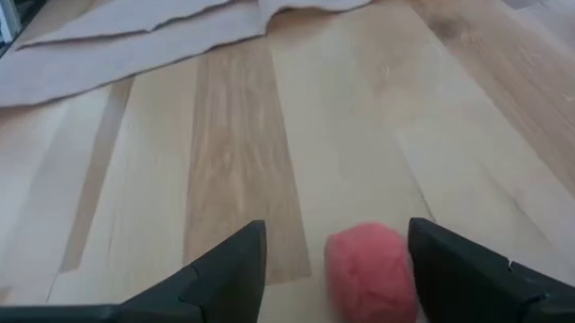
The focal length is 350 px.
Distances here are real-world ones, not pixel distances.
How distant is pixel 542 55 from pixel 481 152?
2.61 inches

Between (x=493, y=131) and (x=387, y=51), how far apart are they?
2.88 inches

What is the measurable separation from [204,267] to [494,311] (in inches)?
2.30

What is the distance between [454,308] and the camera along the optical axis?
7.7 centimetres

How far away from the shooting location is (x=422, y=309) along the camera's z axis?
9.6 cm

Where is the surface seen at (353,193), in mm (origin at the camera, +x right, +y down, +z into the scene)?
(25, 12, 128)

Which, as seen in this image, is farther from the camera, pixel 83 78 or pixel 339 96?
pixel 83 78

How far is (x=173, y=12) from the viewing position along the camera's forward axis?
268mm

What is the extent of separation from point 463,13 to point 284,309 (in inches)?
7.05

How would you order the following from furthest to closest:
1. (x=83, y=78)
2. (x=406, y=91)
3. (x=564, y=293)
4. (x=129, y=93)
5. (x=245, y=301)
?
(x=83, y=78) > (x=129, y=93) > (x=406, y=91) > (x=245, y=301) > (x=564, y=293)

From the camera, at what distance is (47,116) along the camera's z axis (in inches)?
8.81

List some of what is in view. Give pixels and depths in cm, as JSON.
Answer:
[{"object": "pink fruit", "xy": [371, 277], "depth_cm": 9.2}]

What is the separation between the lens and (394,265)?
0.09 metres

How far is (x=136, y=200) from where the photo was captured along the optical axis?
0.15 m

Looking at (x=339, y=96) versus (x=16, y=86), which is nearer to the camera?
(x=339, y=96)

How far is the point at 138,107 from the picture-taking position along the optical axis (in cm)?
20.4

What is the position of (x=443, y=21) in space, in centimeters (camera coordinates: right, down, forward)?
(8.5, -7.6, 18.5)

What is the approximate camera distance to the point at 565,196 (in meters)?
0.11
